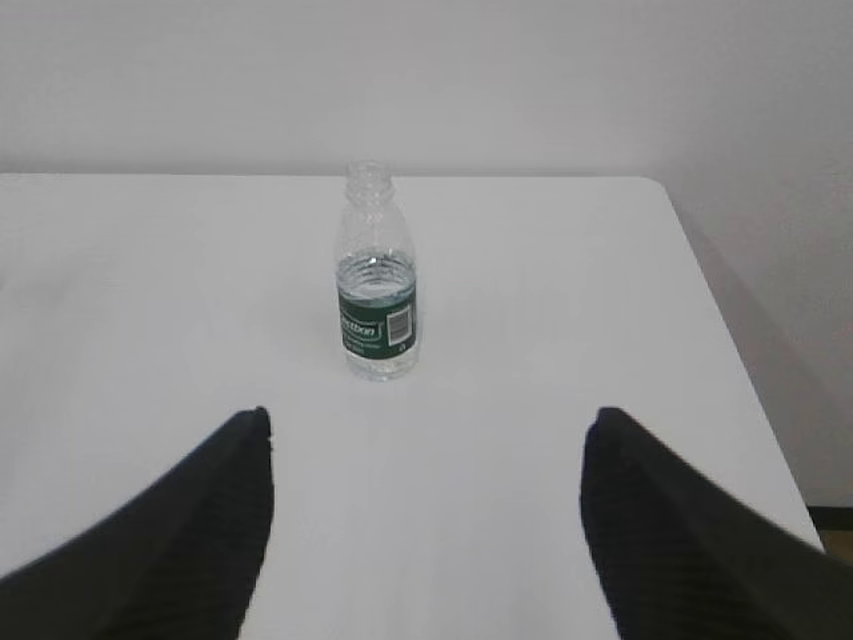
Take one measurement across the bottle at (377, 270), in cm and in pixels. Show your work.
True span ≈ 5.6 cm
Edge pixels: (336, 273), (414, 268)
Span in pixels = √((414 − 336)² + (273 − 268)²) = 78 px
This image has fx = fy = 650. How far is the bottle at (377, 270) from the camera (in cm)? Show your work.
Distance = focal length × true span ÷ span in pixels = 650 × 5.6 ÷ 78 = 46.7 cm
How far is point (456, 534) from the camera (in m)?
0.414
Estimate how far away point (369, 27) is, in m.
0.656
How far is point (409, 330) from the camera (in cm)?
49.0
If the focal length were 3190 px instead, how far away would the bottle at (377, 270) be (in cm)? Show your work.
Distance = focal length × true span ÷ span in pixels = 3190 × 5.6 ÷ 78 = 229.0 cm
